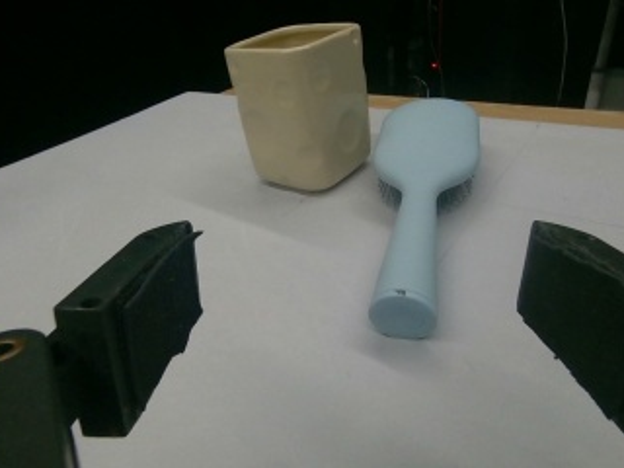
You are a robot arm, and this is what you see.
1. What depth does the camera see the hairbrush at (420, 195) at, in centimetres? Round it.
The hairbrush at (420, 195) sits about 24 cm away.
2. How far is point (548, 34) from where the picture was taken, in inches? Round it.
54 in from the camera.
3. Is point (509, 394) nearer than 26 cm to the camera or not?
yes
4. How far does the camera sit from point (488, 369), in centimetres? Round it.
17 cm, roughly.
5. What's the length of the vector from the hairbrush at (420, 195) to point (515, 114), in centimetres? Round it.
Close to 27 cm.
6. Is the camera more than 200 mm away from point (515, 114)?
yes
